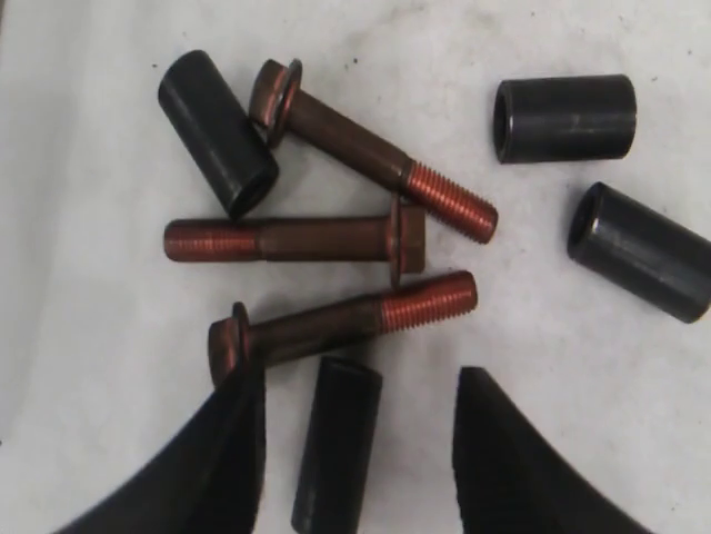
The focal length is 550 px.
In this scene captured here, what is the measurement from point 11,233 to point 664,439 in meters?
0.19

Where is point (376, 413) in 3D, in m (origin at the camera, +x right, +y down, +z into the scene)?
(0.005, 0.045, 0.145)

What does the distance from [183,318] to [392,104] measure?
0.09m

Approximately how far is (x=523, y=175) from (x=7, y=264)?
14.9 centimetres

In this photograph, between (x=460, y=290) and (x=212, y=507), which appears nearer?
(x=212, y=507)

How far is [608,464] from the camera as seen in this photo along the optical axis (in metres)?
0.15

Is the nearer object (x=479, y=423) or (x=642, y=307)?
(x=479, y=423)

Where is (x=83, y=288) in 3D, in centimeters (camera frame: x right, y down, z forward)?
(-7.6, 1.3, 15.5)

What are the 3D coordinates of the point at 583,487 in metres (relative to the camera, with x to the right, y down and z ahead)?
(0.033, 0.036, 0.081)

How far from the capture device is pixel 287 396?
0.510 ft

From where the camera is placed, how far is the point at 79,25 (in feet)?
0.54

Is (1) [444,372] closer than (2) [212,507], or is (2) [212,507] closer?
(2) [212,507]

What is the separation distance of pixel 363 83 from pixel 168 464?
119 millimetres

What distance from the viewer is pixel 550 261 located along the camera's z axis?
0.16 meters

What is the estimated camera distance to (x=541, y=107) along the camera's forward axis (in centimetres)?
14.6

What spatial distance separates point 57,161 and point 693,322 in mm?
180

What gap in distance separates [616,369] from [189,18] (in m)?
0.16

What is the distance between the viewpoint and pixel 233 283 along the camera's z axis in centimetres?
15.8

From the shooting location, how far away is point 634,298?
15.8 cm

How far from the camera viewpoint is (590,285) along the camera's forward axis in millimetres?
158

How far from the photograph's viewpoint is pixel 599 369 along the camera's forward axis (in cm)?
15.5
